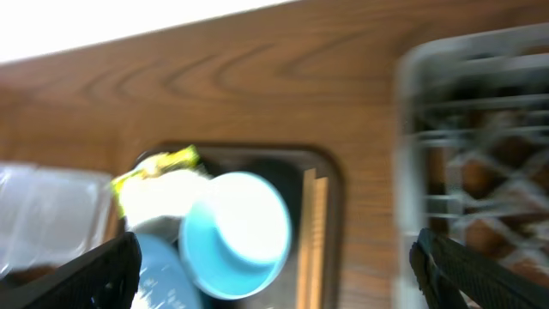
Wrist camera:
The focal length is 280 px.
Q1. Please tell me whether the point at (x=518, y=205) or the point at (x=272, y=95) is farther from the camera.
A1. The point at (x=272, y=95)

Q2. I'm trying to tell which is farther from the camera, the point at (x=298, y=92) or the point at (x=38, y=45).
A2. The point at (x=38, y=45)

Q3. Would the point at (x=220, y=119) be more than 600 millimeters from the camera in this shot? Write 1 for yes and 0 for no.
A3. 0

